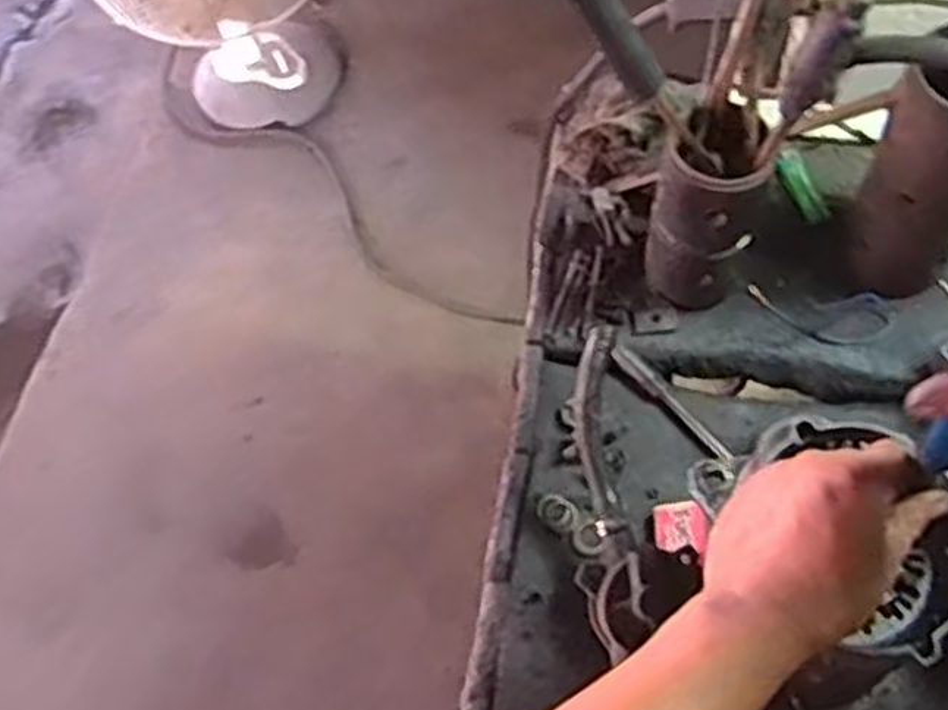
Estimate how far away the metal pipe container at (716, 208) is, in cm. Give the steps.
Edge pixels: (726, 107), (689, 310)
Actual size: about 16.1 cm
Size in the image = sqrt((726 - 689)^2 + (310 - 107)^2) = 206 px
Focal length: about 1040 px
Distance = focal length * actual size / size in the image = 1040 * 16.1 / 206 = 81.3 cm
